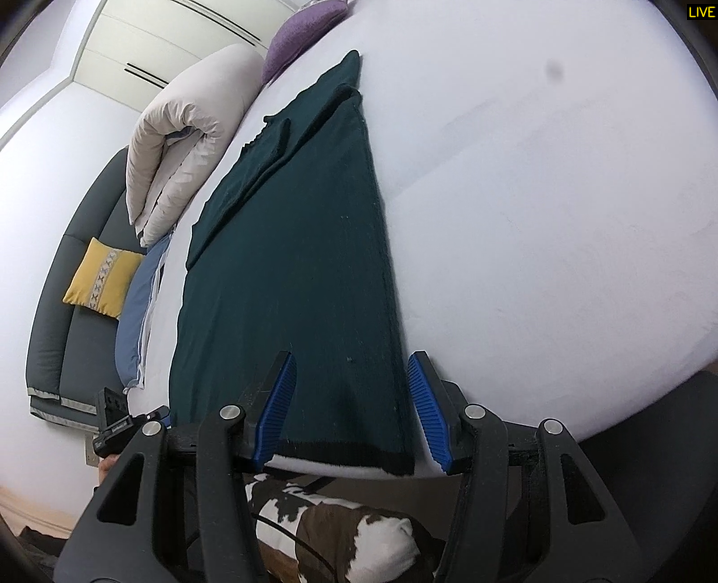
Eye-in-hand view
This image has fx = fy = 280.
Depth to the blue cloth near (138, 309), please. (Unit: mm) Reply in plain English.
Estimated at 1021 millimetres.
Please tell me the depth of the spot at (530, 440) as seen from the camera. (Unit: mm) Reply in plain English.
The camera is 65 millimetres from the spot at (530, 440).
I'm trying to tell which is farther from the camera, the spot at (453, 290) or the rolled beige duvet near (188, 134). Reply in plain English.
Probably the rolled beige duvet near (188, 134).
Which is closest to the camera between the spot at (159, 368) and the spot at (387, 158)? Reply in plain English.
the spot at (387, 158)
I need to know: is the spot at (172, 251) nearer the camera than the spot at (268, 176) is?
no
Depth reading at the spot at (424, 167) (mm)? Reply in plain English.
About 188 millimetres from the camera.
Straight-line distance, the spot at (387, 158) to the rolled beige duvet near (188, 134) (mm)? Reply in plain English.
~1008 millimetres
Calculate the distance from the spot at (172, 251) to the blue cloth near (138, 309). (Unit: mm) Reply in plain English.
roughly 371 millimetres
